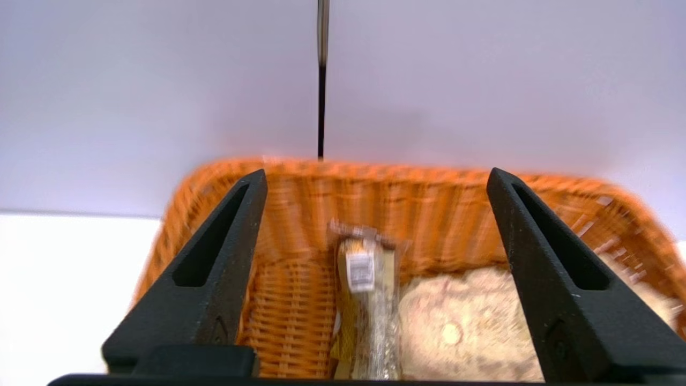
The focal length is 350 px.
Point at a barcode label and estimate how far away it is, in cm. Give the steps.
Position in the image: (360, 260)
Endpoints: (359, 253), (361, 291)
Apparent size = √((361 − 359)² + (291 − 253)²) = 38 px
Actual size ≈ 2.4 cm
Distance = focal length × actual size ÷ apparent size = 350 × 2.4 ÷ 38 = 22.1 cm
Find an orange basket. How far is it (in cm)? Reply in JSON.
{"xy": [425, 204], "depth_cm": 23.4}
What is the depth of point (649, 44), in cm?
15.8
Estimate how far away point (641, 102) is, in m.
0.186
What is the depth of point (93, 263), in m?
0.271
